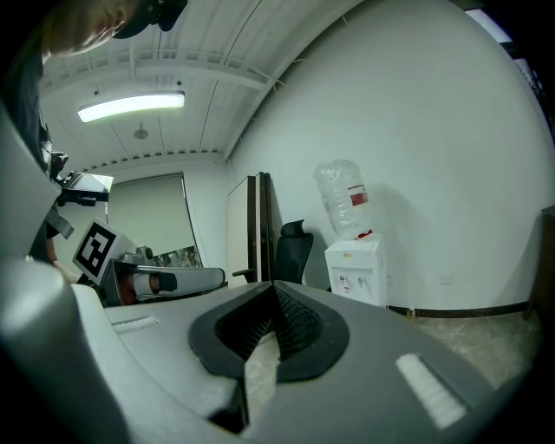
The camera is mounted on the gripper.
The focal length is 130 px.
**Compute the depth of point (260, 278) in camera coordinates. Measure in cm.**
140.3 cm

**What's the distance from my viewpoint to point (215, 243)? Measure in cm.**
227.8 cm

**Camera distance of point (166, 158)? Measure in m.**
1.826 m

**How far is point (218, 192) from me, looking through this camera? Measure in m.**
2.435 m

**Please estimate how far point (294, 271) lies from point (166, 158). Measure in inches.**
108.1 in

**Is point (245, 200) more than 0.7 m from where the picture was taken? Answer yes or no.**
yes

